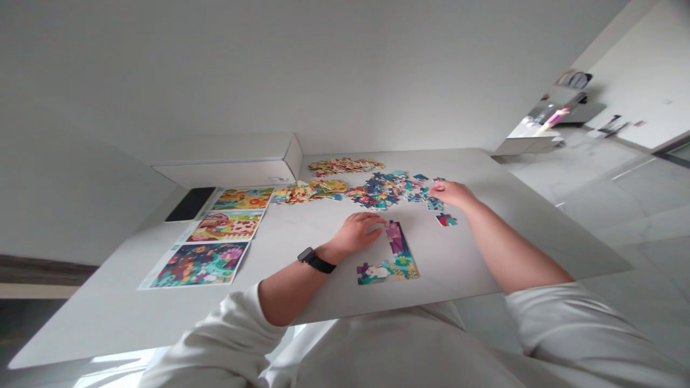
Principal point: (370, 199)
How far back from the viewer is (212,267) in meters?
0.389

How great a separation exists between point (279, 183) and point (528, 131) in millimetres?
2731

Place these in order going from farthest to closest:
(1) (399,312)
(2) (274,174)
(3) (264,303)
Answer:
(2) (274,174), (1) (399,312), (3) (264,303)

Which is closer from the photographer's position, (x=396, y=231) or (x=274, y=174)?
(x=396, y=231)

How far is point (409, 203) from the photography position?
1.784 feet

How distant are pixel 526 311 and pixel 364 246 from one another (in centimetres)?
29.5

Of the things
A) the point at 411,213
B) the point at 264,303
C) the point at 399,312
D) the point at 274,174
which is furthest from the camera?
the point at 274,174

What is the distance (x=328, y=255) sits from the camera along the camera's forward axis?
34.2cm

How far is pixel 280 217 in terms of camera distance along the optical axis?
0.489 m

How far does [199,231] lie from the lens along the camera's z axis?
465 mm

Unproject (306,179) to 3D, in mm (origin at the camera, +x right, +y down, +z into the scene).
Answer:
(-232, -94, 613)

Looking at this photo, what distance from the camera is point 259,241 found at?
1.426ft

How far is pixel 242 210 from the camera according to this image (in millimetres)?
508

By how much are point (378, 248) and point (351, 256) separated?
7.2 cm

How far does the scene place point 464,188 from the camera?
0.434 meters

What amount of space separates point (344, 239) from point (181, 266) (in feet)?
1.296

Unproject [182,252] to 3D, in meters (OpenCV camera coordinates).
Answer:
(-0.467, 0.173, 0.419)

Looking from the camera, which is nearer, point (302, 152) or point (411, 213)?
point (411, 213)

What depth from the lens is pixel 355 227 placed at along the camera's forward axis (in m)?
0.394

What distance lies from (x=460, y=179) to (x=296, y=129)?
73.0 cm

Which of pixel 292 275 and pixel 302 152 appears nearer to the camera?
pixel 292 275

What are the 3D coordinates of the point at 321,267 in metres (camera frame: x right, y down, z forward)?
(-0.096, 0.179, 0.333)

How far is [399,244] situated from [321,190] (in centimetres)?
32.3
